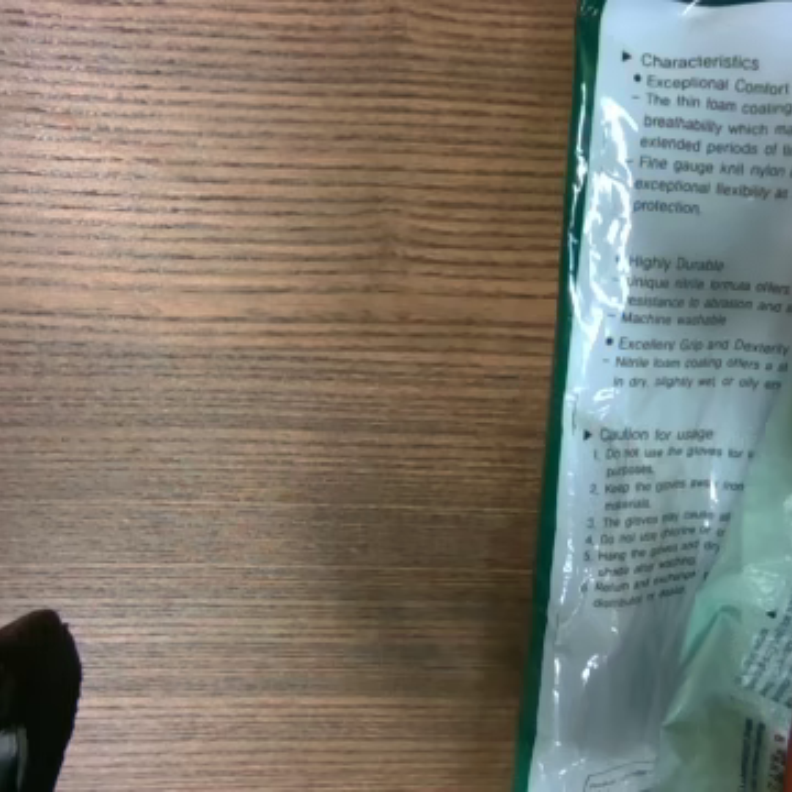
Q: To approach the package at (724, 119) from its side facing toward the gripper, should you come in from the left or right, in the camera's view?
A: left
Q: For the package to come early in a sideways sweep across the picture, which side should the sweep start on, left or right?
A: right
